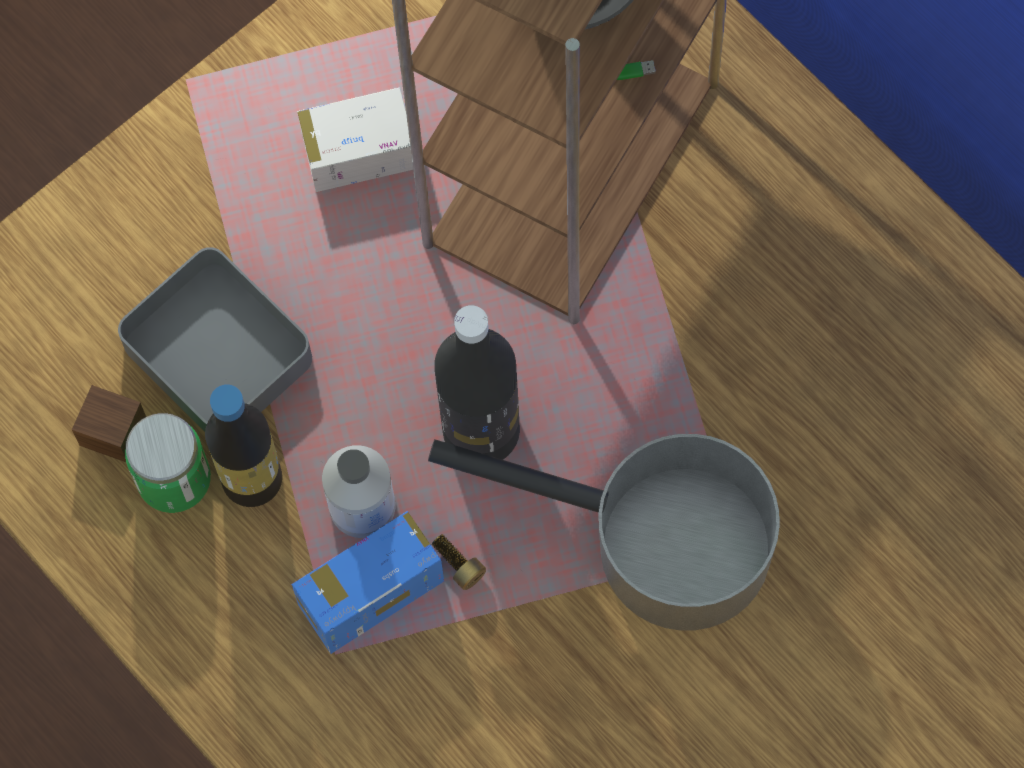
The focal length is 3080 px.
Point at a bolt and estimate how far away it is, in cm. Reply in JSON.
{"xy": [460, 563], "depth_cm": 295.8}
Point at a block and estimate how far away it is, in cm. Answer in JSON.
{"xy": [107, 422], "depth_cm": 298.3}
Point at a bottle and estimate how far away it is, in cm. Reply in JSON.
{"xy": [358, 490], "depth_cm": 289.1}
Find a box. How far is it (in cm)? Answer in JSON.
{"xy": [356, 139], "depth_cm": 306.8}
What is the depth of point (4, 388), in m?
3.050
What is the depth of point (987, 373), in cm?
303.4
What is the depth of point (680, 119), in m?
3.122
